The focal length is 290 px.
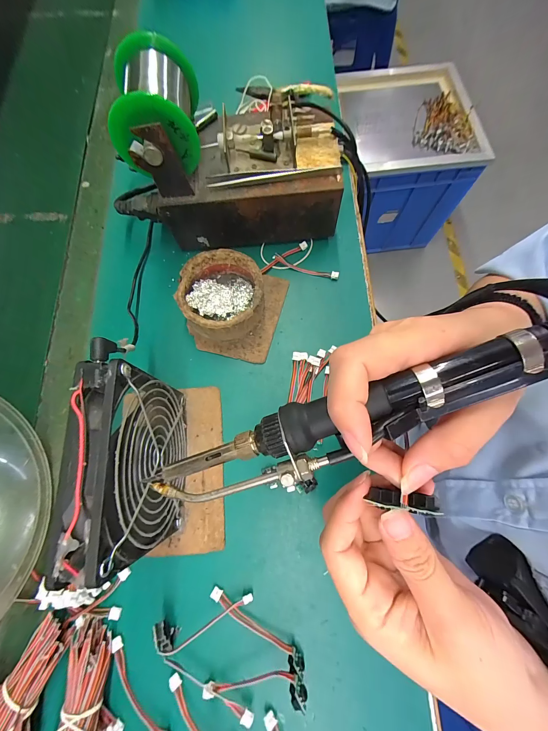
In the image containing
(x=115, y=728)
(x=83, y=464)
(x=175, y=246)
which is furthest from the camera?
(x=175, y=246)

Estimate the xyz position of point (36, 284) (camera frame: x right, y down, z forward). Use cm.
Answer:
(-27.5, -9.4, 33.3)

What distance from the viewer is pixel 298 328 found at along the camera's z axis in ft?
1.010

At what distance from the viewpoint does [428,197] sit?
0.966m

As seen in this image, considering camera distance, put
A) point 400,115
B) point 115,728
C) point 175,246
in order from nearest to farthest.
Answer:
point 115,728, point 175,246, point 400,115

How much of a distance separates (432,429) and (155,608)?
0.875 ft

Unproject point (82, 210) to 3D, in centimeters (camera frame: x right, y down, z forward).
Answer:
(-24.0, -19.4, 35.9)

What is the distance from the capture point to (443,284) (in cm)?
143.7

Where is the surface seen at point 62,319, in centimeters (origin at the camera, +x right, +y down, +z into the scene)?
(-23.6, -5.2, 31.9)

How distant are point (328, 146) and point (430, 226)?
1054 mm

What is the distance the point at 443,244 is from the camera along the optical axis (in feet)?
4.144

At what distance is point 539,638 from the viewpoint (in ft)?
0.540

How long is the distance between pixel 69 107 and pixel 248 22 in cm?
57.3

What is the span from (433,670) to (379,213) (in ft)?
3.763

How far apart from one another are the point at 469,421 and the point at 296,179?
0.843ft

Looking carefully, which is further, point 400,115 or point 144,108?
point 400,115

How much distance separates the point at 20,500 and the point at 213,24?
1.019 meters

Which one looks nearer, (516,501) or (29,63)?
(516,501)

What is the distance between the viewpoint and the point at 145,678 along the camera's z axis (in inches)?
8.88

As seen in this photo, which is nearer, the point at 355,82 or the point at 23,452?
the point at 23,452

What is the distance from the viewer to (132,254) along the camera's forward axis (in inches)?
13.01

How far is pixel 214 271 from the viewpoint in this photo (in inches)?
12.35

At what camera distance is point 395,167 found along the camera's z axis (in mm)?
851
